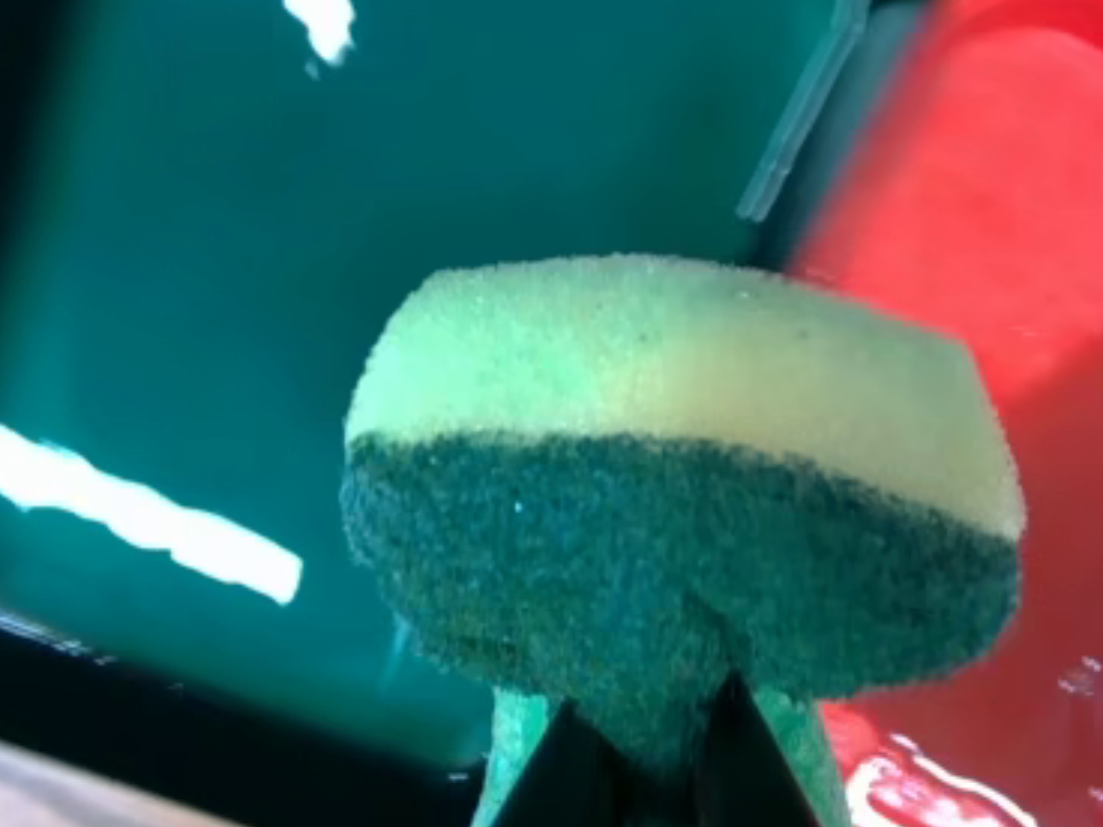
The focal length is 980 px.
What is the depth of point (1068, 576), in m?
0.28
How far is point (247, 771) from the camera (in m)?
0.27
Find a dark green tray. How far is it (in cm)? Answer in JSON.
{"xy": [178, 184], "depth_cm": 23.8}
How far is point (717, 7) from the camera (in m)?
0.23
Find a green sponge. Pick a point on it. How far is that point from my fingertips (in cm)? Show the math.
Where the fingertips would meet: pixel (656, 727), depth ≈ 9.5 cm
Green sponge: pixel (678, 483), depth ≈ 7.9 cm
Forward = object depth - fingertip depth = 7.9 - 9.5 = -1.6 cm
Right of the fingertips ≈ 0.2 cm
Down from the fingertips ≈ -2.6 cm
Straight-line distance = sqrt(forward^2 + right^2 + down^2) = sqrt((-1.6)^2 + 0.2^2 + (-2.6)^2) = 3.1 cm
